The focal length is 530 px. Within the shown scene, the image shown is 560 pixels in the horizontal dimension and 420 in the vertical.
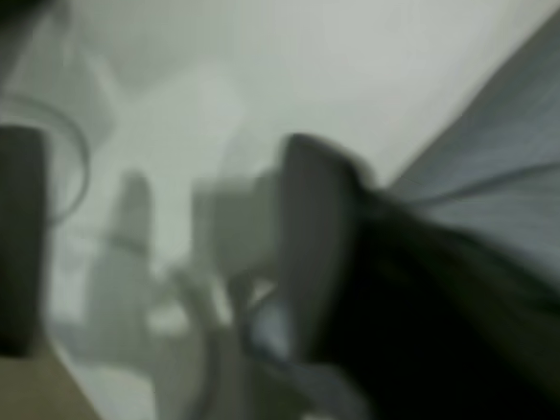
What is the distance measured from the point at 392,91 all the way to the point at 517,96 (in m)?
0.037

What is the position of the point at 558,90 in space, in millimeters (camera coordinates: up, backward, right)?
(37, -186, 83)

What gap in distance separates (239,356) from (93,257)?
82 mm

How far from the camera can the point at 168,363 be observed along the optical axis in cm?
23.2

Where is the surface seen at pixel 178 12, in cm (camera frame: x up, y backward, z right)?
(8.3, -21.9, -4.3)

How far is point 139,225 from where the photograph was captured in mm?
232

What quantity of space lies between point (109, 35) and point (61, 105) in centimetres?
4.0

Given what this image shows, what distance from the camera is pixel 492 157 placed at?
19.2cm

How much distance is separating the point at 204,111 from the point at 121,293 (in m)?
0.092

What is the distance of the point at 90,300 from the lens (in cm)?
24.0

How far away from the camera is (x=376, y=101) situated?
7.99 inches

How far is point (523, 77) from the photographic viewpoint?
0.189 metres

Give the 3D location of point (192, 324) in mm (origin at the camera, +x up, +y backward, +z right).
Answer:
(-50, -228, -39)

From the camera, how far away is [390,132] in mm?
202

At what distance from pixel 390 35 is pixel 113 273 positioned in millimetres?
151

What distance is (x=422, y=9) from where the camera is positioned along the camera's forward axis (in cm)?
19.7

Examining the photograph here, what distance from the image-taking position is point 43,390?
0.241m

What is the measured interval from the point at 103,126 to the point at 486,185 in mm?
155
